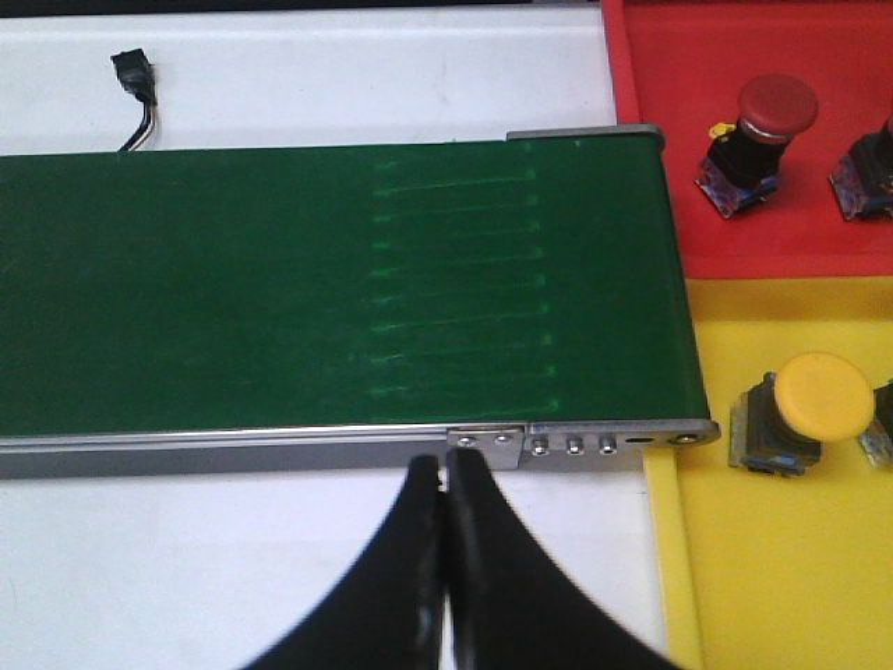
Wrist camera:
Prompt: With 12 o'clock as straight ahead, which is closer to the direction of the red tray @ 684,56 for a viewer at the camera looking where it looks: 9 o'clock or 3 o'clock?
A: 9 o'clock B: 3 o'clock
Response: B

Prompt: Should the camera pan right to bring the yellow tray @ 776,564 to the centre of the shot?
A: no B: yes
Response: B

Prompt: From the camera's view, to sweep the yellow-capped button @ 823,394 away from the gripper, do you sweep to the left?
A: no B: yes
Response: A

